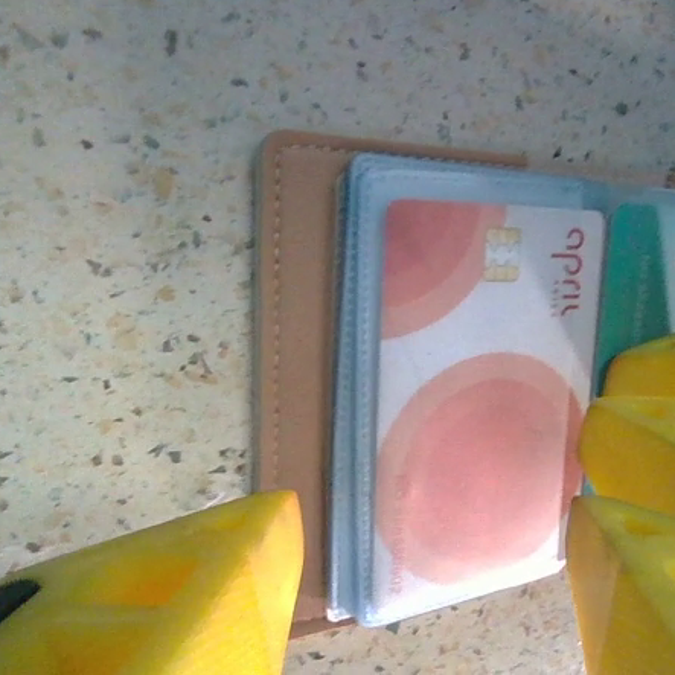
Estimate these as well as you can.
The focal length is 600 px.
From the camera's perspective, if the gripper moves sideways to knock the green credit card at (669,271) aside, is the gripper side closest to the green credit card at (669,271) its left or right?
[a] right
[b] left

[a] right

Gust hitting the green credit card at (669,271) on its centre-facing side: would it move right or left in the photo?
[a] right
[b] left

[a] right

